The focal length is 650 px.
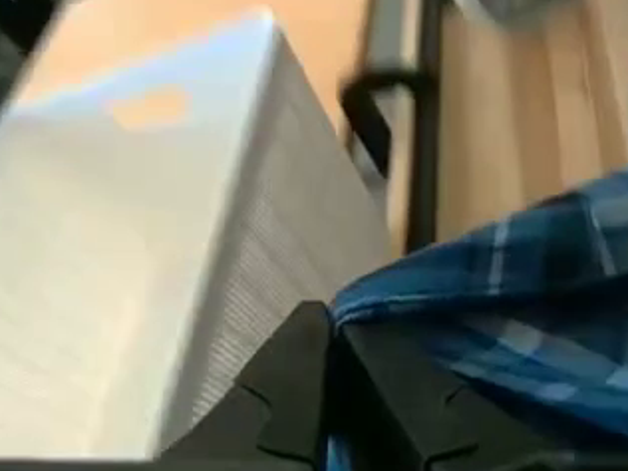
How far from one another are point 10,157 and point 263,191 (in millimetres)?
298

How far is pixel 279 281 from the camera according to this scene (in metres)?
0.35

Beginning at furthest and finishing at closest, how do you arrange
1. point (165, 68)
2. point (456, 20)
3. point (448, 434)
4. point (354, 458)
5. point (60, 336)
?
1. point (456, 20)
2. point (60, 336)
3. point (165, 68)
4. point (354, 458)
5. point (448, 434)

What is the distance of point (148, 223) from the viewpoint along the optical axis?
601 millimetres

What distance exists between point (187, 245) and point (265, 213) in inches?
11.12

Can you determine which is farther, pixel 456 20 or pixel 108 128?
pixel 456 20

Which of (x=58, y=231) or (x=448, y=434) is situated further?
(x=58, y=231)

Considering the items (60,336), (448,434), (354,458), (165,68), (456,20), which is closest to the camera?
(448,434)

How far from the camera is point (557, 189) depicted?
1.585ft

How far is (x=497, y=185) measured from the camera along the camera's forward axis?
0.51m

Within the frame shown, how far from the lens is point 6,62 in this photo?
3319 millimetres

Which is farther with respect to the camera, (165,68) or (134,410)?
(134,410)

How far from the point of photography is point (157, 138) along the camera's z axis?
1.665 feet

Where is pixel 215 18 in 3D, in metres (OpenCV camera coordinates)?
(-0.142, -0.311, 0.912)

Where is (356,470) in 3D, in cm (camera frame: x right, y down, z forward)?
(0.6, 3.1, 8.7)

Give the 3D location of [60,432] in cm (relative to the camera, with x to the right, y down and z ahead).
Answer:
(-21.0, 16.3, 52.3)

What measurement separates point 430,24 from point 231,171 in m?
0.40

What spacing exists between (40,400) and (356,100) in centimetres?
38.9

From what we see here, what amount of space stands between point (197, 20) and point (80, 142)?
469 millimetres

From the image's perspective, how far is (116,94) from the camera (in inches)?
19.01

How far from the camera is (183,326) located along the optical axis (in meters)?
0.28

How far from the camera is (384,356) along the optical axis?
8.3cm

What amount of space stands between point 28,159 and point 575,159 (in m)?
0.45
